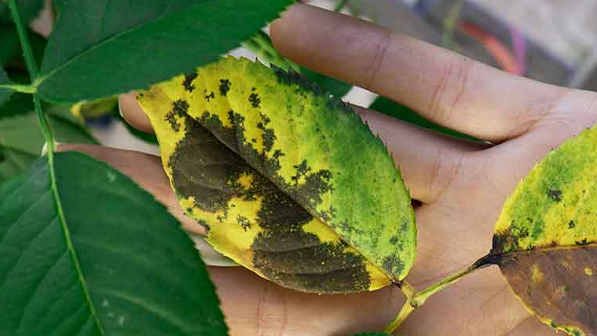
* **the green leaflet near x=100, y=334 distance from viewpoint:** 5.7 in.
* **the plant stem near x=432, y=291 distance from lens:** 7.1 in.
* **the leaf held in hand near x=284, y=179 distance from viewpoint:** 7.0 in.
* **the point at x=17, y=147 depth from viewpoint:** 8.9 in.
